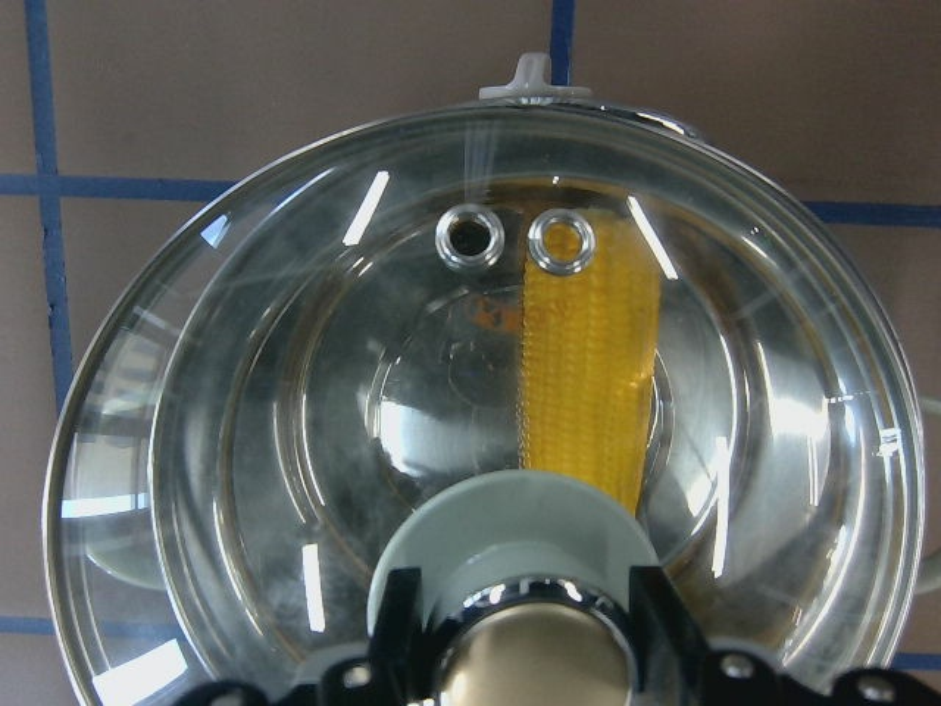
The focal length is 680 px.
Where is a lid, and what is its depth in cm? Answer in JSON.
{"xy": [443, 297], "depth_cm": 27.0}
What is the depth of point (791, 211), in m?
0.194
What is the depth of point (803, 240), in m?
0.196
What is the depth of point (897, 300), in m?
0.329
